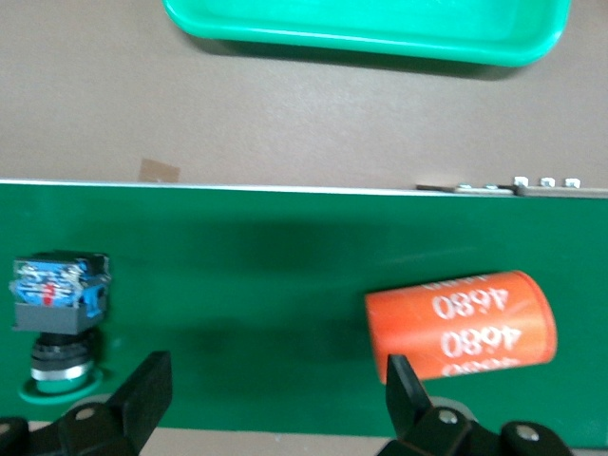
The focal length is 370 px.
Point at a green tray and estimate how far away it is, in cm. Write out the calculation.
Pixel: (495, 32)
Edge pixels: (187, 33), (560, 33)
Size in pixels = 560 - 187 = 373 px
Real size ≈ 23.3 cm
Distance = focal length × real size / size in pixels = 370 × 23.3 / 373 = 23.1 cm
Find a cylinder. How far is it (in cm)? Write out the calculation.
Pixel: (480, 323)
Edge pixels: (371, 339), (551, 313)
Size in pixels = √((551 - 371)² + (339 - 313)²) = 182 px
Real size ≈ 8.8 cm
Distance = focal length × real size / size in pixels = 370 × 8.8 / 182 = 17.9 cm
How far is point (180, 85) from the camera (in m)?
0.261
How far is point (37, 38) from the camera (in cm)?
25.9
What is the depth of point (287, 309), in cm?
21.2
